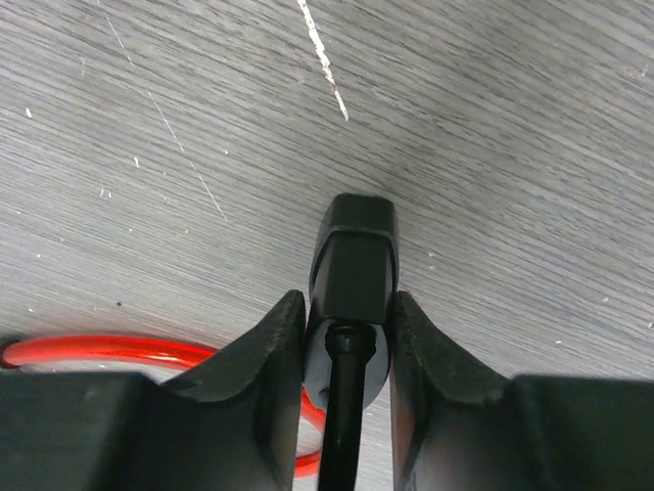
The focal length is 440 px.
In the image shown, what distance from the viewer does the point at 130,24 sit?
0.117 meters

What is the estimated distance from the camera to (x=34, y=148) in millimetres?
154

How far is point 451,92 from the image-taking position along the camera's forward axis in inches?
4.48

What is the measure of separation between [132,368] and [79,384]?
24.8 cm

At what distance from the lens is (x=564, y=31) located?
99 millimetres

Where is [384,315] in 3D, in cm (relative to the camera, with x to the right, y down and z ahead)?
(1.5, 1.8, 11.3)

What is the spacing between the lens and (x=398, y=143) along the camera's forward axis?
5.01 inches

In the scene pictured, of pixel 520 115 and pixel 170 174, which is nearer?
pixel 520 115

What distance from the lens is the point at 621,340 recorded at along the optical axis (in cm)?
16.9

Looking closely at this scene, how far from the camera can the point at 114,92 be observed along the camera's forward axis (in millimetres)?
132

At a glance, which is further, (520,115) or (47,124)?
(47,124)

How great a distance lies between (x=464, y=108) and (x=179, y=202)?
0.101m

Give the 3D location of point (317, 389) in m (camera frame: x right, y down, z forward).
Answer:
(-0.003, 0.041, 0.126)

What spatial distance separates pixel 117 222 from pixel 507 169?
0.142 metres

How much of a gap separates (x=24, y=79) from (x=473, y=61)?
0.425ft

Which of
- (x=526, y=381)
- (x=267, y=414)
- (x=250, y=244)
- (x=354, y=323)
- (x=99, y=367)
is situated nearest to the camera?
(x=526, y=381)

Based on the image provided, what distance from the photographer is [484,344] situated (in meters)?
0.186

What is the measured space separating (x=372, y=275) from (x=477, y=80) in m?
0.057

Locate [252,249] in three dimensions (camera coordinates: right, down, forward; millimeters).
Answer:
(-28, 1, 170)

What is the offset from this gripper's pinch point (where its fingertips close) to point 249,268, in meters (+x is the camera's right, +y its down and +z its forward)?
(-0.035, -0.010, 0.029)

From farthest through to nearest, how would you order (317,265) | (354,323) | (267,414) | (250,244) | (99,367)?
1. (99,367)
2. (250,244)
3. (317,265)
4. (354,323)
5. (267,414)

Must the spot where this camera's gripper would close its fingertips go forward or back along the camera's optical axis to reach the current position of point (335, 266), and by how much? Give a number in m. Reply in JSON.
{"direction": "back", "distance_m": 0.026}

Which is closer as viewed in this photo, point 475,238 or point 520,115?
point 520,115

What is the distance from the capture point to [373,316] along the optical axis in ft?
0.366

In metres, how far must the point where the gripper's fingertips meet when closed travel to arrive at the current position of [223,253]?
0.054

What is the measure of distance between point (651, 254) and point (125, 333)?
23.5 cm

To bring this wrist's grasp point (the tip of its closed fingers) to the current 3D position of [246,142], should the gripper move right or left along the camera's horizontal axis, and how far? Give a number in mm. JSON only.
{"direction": "left", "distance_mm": 29}
